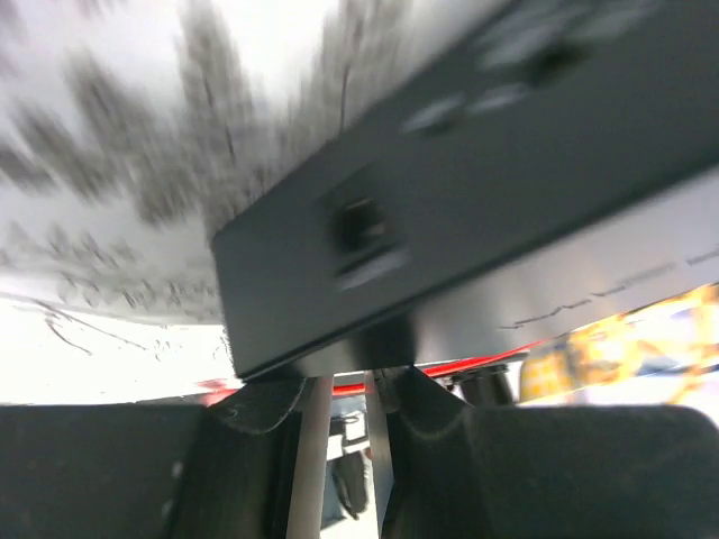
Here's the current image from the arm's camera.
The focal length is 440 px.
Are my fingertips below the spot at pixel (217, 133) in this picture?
yes
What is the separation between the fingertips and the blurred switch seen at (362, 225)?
3.7 inches
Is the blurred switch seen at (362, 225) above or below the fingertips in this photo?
above
